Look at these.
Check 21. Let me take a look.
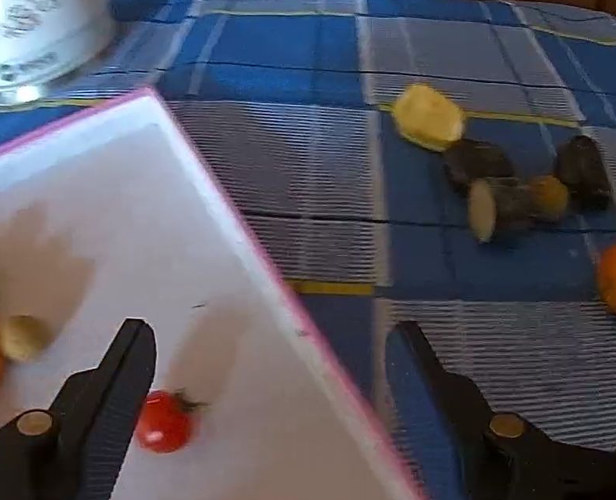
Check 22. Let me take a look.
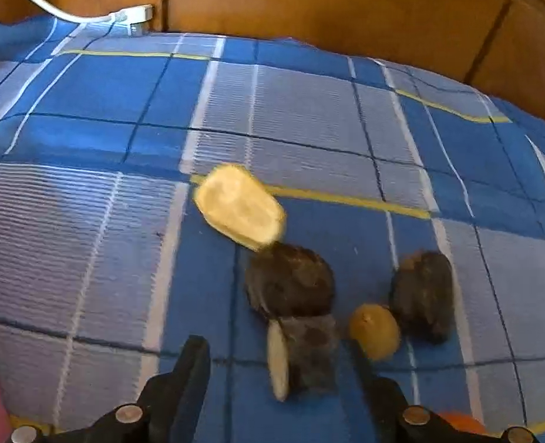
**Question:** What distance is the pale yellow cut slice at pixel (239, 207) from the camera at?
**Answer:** Looks like 18.0 centimeters.

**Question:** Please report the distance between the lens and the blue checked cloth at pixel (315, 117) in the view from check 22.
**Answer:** The camera is 27.9 centimeters from the blue checked cloth at pixel (315, 117) in the view from check 22.

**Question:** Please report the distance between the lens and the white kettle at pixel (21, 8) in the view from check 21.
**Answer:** Maybe 29.7 centimeters.

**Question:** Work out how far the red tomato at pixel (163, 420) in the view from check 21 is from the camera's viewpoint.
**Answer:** That's 17.0 centimeters.

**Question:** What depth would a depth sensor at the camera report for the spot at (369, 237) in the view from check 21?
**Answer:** 26.0 centimeters from the camera.

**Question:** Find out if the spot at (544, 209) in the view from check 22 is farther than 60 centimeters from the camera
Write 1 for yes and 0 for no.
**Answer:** 0

